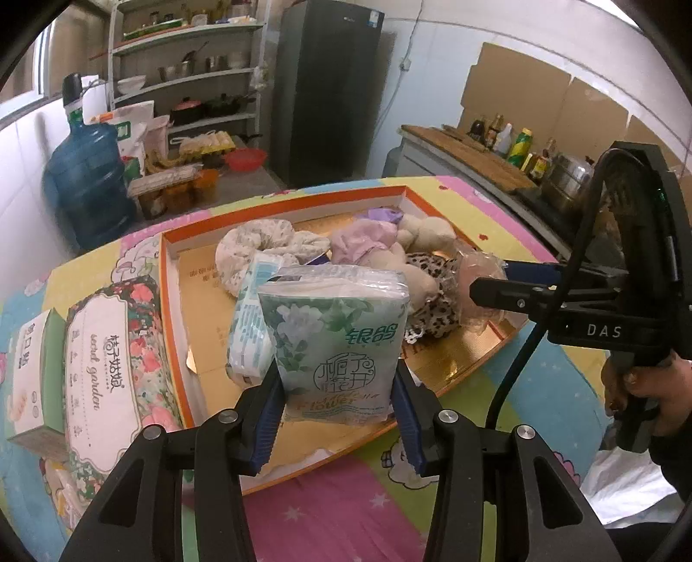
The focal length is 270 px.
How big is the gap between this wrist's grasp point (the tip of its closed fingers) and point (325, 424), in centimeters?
5.6

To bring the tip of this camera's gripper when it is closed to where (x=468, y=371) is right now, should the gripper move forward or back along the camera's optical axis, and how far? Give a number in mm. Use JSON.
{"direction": "forward", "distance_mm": 34}

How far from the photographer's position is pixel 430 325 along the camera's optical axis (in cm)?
20.0

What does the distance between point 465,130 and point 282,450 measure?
66.64 inches

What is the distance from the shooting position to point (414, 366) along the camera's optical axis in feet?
0.636

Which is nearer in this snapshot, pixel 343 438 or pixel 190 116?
pixel 343 438

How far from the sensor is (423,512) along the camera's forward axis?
4.94 inches

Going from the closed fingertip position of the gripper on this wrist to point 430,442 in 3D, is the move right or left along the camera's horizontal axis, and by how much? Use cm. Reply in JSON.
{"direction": "right", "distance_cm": 2.6}

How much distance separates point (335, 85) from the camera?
54.59 inches

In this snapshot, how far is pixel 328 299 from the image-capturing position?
8.4cm

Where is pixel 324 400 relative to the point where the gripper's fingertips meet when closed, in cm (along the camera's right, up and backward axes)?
(-0.7, -0.9, 2.5)

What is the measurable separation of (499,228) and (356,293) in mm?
393

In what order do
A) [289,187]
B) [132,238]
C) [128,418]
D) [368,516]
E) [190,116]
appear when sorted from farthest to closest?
1. [289,187]
2. [190,116]
3. [132,238]
4. [368,516]
5. [128,418]

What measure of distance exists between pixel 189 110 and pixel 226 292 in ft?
5.856

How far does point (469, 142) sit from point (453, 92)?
528 mm

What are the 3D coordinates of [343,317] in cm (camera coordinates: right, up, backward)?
(0.1, -0.7, -8.7)

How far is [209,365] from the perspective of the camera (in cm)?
16.7

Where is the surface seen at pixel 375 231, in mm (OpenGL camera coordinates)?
(27, 52, -213)

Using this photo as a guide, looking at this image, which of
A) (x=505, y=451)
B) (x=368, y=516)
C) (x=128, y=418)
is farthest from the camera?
(x=368, y=516)

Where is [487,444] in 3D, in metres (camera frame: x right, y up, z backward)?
(0.044, -0.045, -0.063)

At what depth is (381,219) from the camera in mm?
246

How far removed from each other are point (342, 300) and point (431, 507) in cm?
15.7

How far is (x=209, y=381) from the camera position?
0.523ft

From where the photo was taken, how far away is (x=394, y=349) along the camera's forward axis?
0.095 m

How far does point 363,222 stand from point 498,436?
18.9 centimetres

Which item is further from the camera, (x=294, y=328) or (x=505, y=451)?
(x=294, y=328)
